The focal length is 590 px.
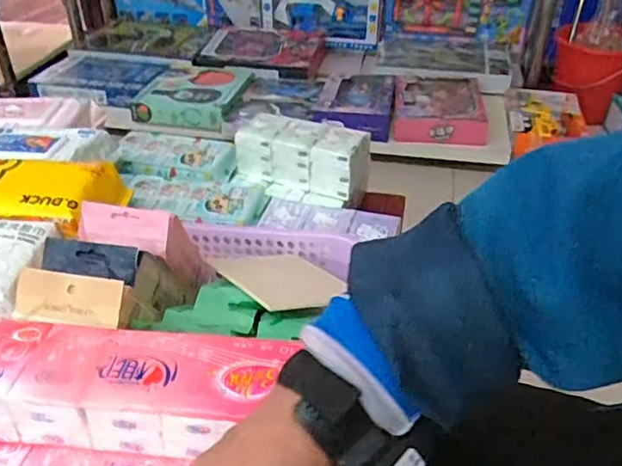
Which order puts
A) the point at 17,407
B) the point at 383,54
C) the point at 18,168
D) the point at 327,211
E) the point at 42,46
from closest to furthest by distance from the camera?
the point at 17,407 → the point at 18,168 → the point at 327,211 → the point at 383,54 → the point at 42,46

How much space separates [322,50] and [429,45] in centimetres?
42.1

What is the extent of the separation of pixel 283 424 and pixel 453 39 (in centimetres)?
222.4

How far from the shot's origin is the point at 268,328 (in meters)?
0.536

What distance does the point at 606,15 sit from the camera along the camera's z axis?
189.3cm

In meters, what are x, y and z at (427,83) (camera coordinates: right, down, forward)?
(0.398, -0.512, 2.036)

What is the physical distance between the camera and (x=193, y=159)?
2.647 ft

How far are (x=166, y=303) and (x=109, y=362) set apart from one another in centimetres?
16.1

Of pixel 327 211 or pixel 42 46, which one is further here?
pixel 42 46

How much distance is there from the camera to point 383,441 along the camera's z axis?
30.9cm

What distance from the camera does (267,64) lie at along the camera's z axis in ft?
7.749

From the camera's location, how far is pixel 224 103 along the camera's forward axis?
213.4cm

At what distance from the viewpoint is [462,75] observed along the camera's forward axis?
208.4cm

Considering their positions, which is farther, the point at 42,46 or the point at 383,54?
the point at 42,46

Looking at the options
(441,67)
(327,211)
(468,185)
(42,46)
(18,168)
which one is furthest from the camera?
(42,46)

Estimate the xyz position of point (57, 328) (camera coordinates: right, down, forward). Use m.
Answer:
(-0.196, 0.074, 0.453)

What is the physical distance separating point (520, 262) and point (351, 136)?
48.4 cm

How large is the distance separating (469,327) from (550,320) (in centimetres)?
3.8

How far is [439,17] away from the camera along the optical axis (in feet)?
7.519

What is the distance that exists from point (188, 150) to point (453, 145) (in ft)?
3.723

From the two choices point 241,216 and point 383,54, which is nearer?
point 241,216

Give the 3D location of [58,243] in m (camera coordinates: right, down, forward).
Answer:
(-0.223, 0.009, 0.516)

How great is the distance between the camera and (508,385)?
29.5cm
